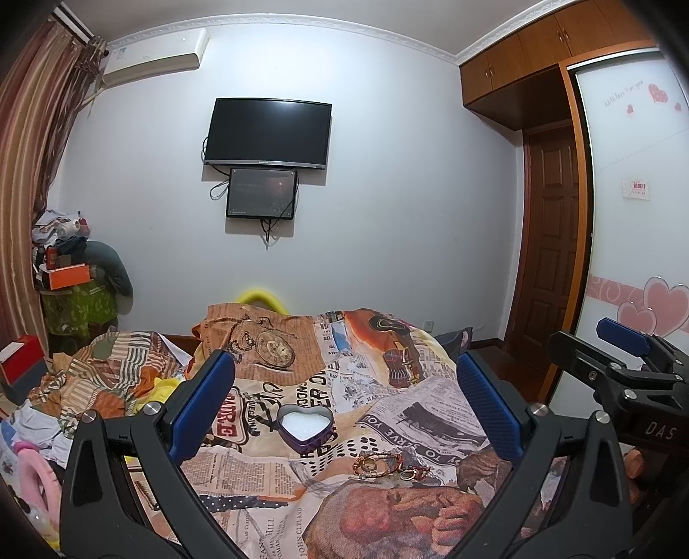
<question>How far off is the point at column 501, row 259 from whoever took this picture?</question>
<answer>Measured from the camera, the point at column 501, row 259 is 199.7 cm away.</answer>
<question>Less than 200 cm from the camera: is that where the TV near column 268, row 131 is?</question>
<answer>yes</answer>
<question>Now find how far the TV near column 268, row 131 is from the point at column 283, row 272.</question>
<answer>The 3D distance between the point at column 283, row 272 and the TV near column 268, row 131 comes to 86.2 cm.</answer>
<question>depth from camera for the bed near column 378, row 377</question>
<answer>The camera sees the bed near column 378, row 377 at a depth of 63.7 cm.</answer>
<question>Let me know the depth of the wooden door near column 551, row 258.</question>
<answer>The wooden door near column 551, row 258 appears at a camera distance of 158.1 cm.</answer>
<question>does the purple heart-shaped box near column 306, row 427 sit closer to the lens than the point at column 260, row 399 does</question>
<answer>yes</answer>
